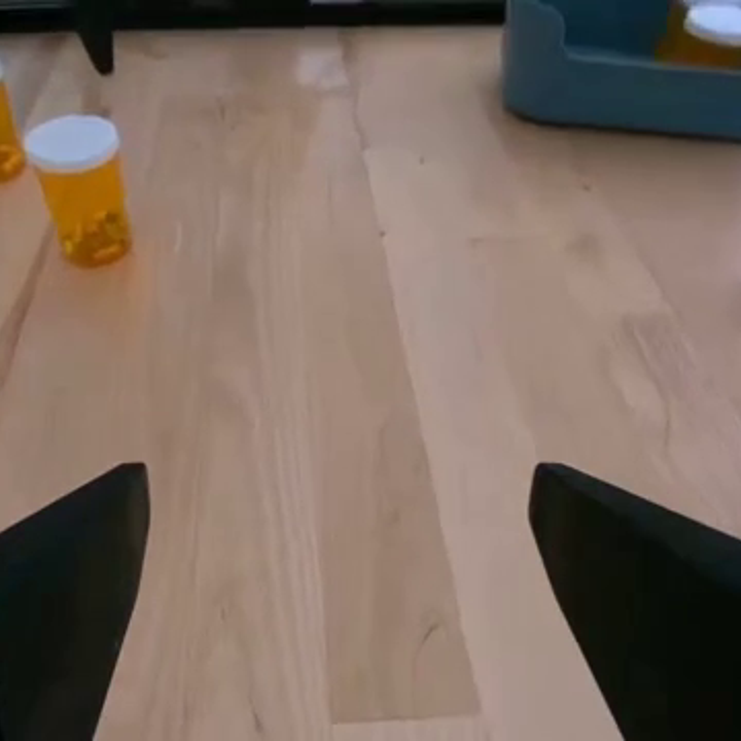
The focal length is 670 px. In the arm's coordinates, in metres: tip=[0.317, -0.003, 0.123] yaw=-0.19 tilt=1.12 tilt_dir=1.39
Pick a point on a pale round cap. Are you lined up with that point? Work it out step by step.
Pale round cap: at (73, 143)
Where the gripper would land if lowered straight down: (322, 732)
Error right in the picture ≈ -0.110 m
Error up in the picture ≈ 0.240 m
Picture right, in the arm's axes = (cos(yaw), sin(yaw)) = (cos(-0.19), sin(-0.19)) = (0.982, -0.189)
Picture up, in the arm's axes = (-sin(yaw), cos(yaw)) = (0.189, 0.982)
Move = error right * picture right + error up * picture up = -0.110 * (0.982, -0.189) + 0.240 * (0.189, 0.982) = (-0.063, 0.256) m
Target = tip + move = (0.317, -0.003) + (-0.063, 0.256) = (0.254, 0.253) m
Length of the move = sqrt((-0.063)^2 + 0.256^2) = 0.264 m
Lined up (within 0.02 m)? 0.264 >= 0.02, so no
